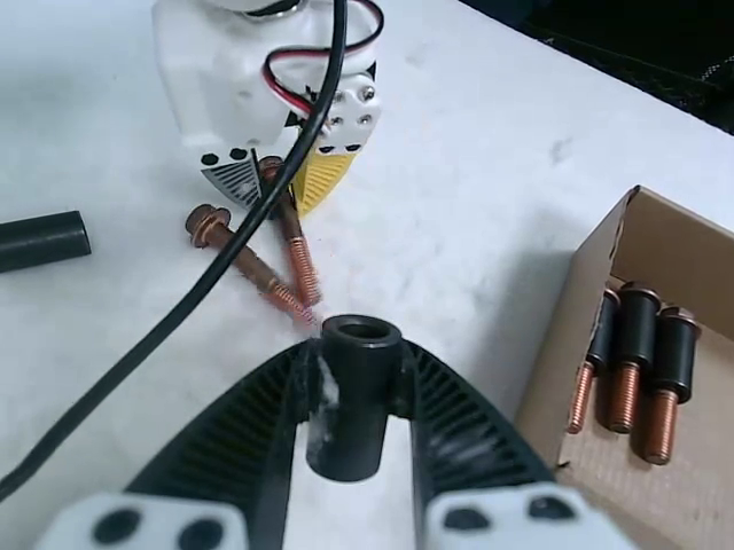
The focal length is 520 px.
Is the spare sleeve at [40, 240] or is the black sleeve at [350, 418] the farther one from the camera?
The spare sleeve, I'd say.
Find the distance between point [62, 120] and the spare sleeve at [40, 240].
About 8.7 cm, straight-line.
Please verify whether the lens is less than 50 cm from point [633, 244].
Yes.
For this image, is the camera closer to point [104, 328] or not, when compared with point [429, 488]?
No.
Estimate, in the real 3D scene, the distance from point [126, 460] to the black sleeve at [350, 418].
Somewhere around 8.8 cm.
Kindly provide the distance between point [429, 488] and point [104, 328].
Around 15.4 cm, point to point.
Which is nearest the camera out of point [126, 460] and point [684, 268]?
Looks like point [126, 460].
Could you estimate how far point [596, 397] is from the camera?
Close to 22.3 cm.
